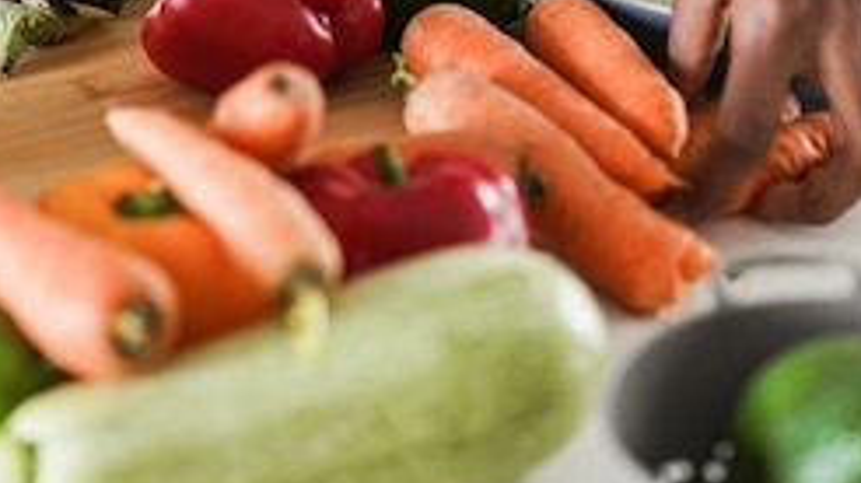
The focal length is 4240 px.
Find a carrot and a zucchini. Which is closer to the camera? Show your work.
Carrot: pixel (565, 190), depth ≈ 144.8 cm
Zucchini: pixel (309, 414), depth ≈ 128.6 cm
Depths: 128.6 < 144.8
Closer to the camera: zucchini
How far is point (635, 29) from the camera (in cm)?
157.7
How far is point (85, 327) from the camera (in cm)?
128.5
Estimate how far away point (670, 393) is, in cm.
127.8
